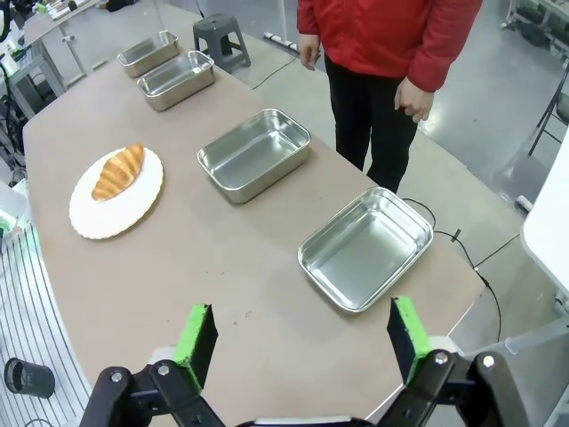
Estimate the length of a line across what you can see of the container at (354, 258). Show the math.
Physical size ≈ 13.6 cm
Edges: (334, 216), (397, 279)
Apparent size = sqrt((397 - 334)^2 + (279 - 216)^2) = 89 px
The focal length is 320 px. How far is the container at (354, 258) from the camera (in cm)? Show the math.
Depth = focal length * physical size / apparent size = 320 * 13.6 / 89 = 48.9 cm
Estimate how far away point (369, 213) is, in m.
0.514
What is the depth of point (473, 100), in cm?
196.2
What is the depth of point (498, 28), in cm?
267.3
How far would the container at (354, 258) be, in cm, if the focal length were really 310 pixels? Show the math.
Depth = focal length * physical size / apparent size = 310 * 13.6 / 89 = 47.4 cm
